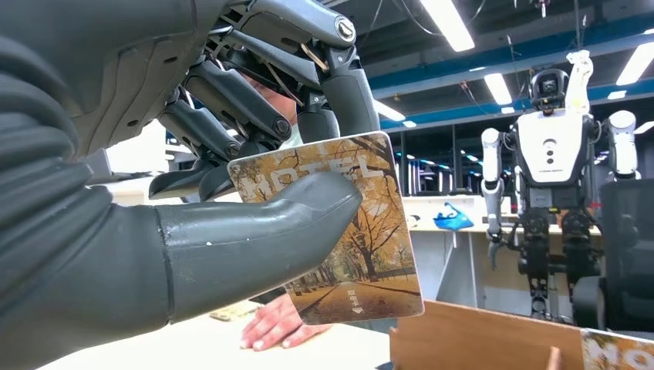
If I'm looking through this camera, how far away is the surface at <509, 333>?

around 16.3 cm

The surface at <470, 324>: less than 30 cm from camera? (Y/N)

Y

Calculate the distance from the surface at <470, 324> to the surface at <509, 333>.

around 1.8 cm

